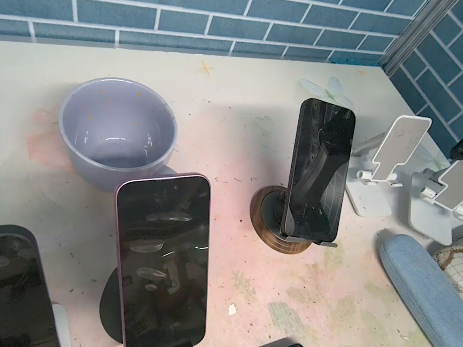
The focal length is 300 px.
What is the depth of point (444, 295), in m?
0.381
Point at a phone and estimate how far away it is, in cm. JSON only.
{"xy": [160, 206], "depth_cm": 21.4}
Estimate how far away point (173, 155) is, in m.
0.405
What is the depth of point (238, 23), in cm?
54.1
